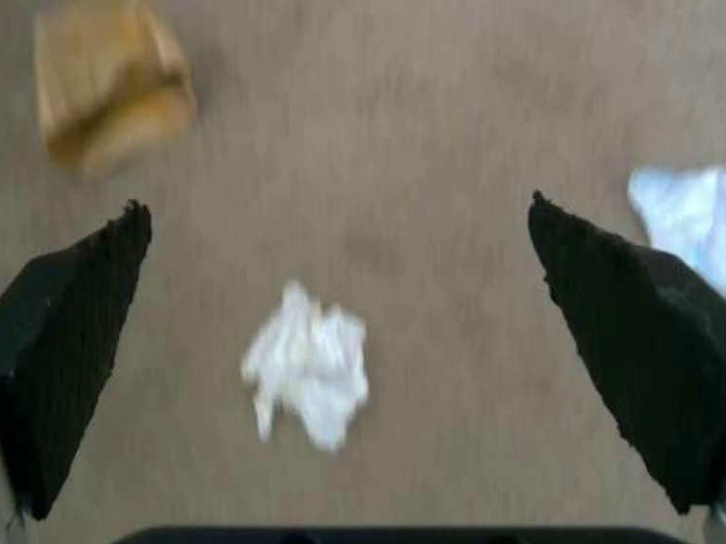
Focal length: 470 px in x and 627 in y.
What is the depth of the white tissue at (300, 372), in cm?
42.6
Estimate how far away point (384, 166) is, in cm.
52.3
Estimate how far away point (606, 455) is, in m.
0.42
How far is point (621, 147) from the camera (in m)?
0.52
